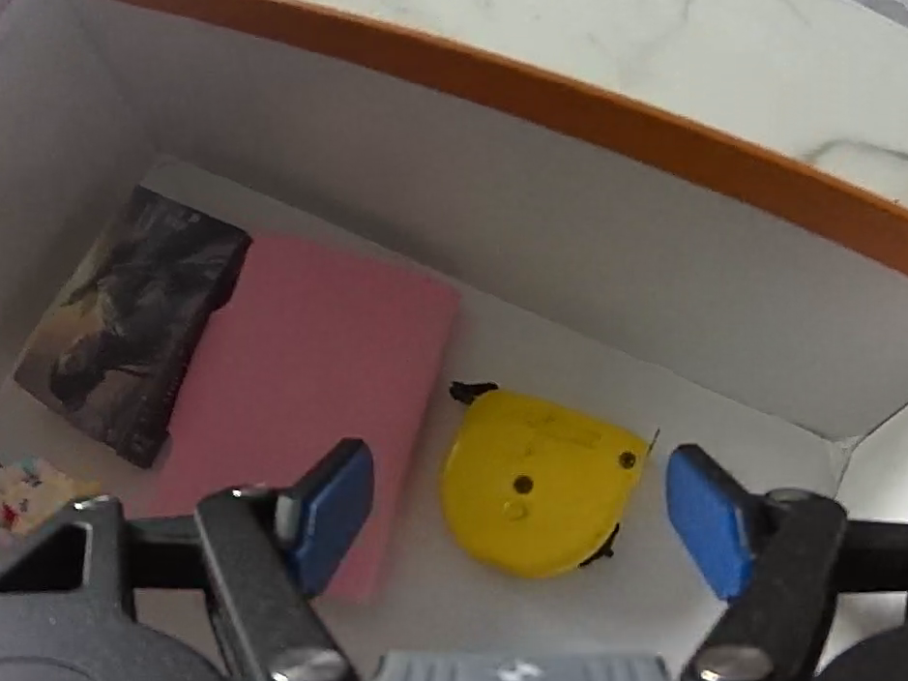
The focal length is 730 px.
The yellow tape measure is approximately 5 cm in width.
